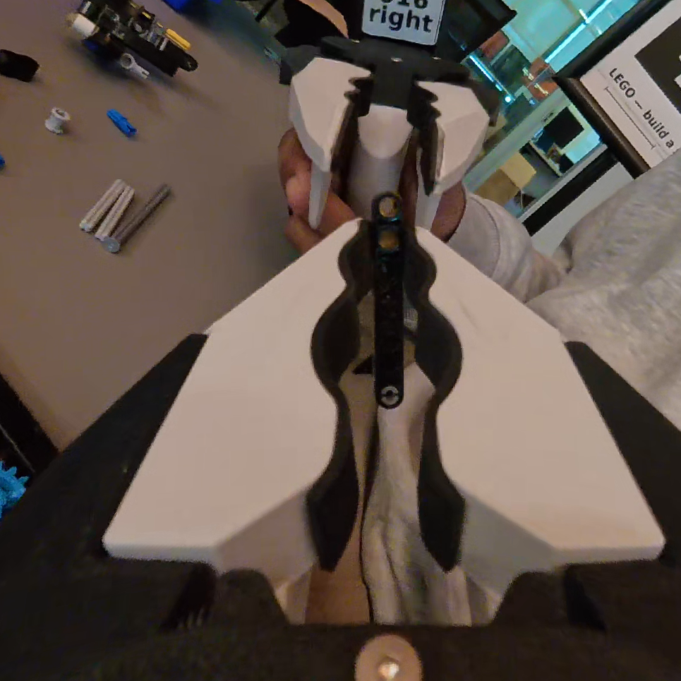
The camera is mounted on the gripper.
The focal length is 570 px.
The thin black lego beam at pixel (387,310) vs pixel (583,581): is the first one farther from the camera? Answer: yes
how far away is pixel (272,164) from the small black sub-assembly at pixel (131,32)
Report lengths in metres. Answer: around 0.110 metres
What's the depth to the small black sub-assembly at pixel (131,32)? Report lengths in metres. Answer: around 0.311 metres
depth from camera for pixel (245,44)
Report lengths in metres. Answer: around 0.517 metres
